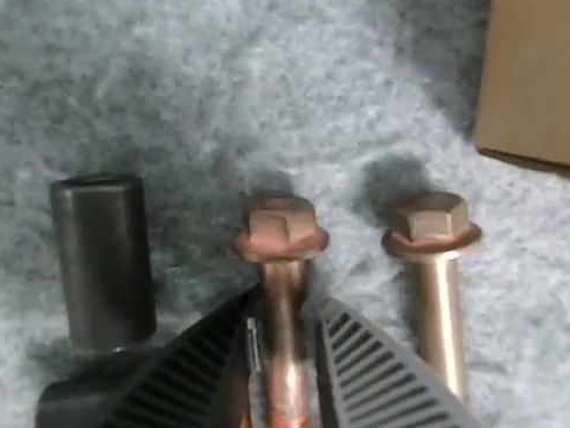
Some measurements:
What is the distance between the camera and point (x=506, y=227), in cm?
About 11.6 centimetres.

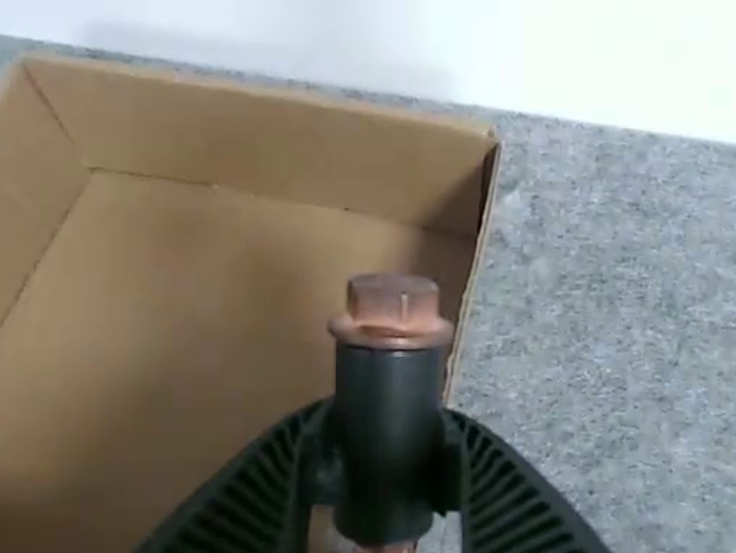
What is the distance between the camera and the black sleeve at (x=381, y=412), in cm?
About 10.6 centimetres.

